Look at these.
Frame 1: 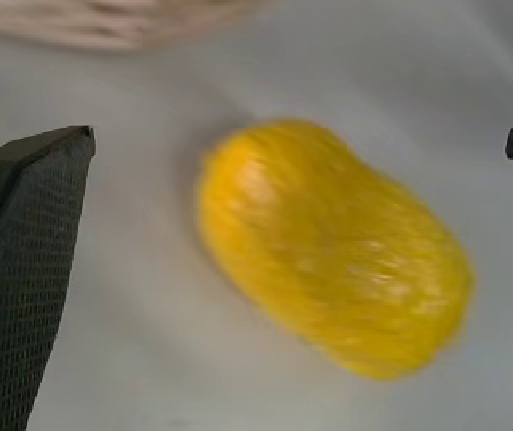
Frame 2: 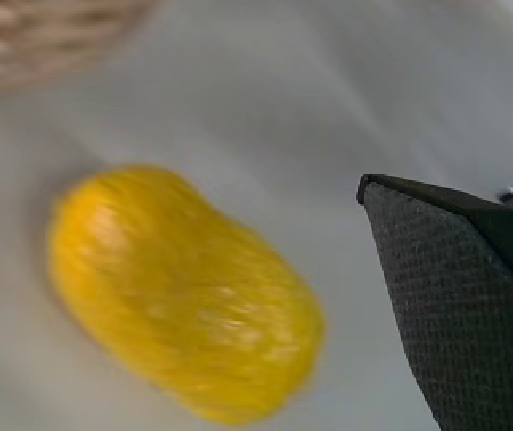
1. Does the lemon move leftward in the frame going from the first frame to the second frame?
Yes
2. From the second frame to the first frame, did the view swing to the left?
Yes
